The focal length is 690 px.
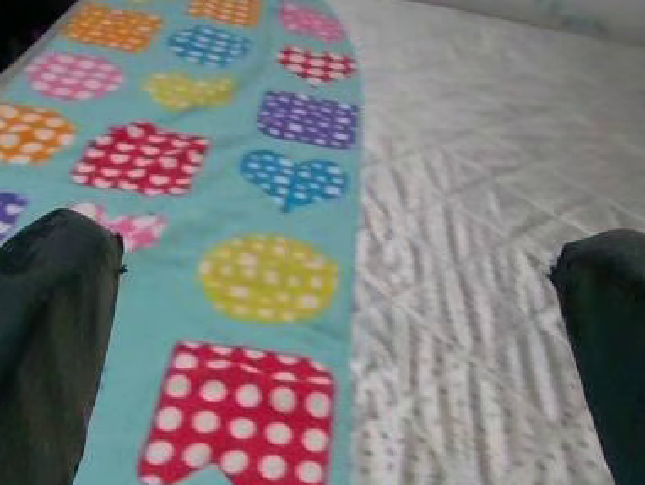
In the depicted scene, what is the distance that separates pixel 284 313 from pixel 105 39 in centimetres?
57.7

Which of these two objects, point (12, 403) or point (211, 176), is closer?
point (12, 403)

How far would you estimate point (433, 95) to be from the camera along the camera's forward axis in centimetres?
105.4

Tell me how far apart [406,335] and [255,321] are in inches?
5.42

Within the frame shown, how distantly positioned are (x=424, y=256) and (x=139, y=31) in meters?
0.583

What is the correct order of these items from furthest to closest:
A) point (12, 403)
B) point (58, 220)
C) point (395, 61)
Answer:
point (395, 61) > point (58, 220) > point (12, 403)

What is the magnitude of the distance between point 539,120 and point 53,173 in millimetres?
705

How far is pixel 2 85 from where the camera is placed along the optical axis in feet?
2.748

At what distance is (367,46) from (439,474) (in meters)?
0.814

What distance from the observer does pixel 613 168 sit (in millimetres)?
973

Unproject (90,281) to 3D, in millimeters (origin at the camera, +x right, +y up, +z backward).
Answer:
(-29, -5, -84)

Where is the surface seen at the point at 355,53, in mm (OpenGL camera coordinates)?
(53, 310, -1130)

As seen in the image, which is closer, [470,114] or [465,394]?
[465,394]

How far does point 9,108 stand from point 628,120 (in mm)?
920

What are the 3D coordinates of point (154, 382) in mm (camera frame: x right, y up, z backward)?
(-132, -110, -538)

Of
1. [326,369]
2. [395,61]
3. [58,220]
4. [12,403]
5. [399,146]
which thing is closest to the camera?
[12,403]

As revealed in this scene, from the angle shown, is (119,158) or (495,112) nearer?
(119,158)

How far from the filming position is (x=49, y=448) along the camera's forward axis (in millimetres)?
74

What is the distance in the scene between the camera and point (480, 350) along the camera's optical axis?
25.15 inches

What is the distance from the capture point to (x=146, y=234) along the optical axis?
0.673 meters

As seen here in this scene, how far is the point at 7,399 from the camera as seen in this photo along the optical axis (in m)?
0.062

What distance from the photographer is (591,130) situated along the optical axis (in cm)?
105.8

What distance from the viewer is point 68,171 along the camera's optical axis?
0.732 m
